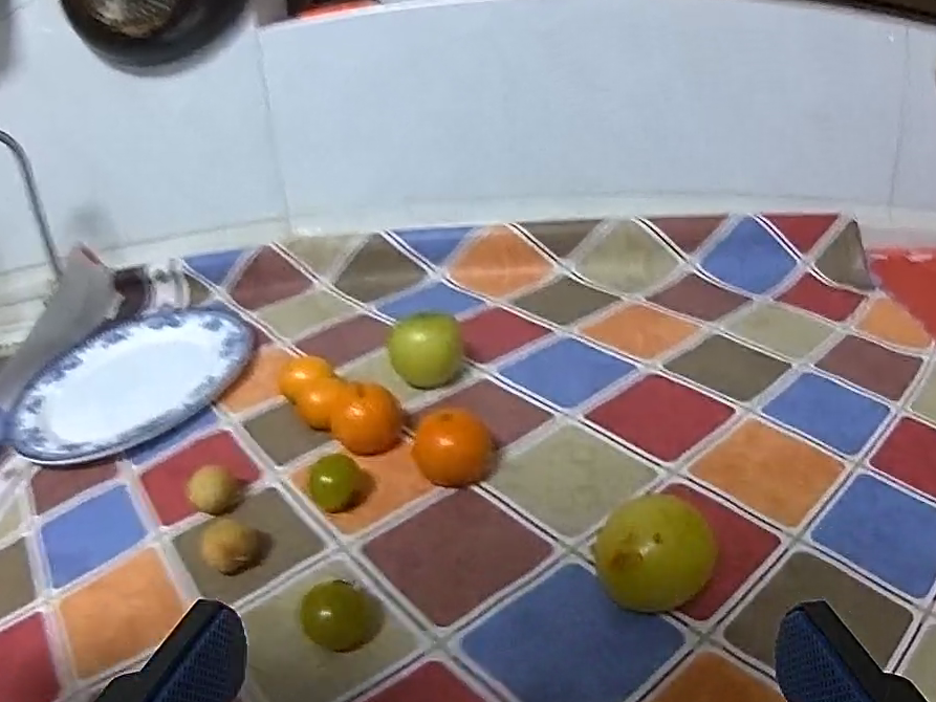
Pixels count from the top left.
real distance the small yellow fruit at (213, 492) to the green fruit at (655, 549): 227 millimetres
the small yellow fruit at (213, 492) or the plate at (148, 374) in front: The small yellow fruit
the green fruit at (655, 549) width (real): 48 millimetres
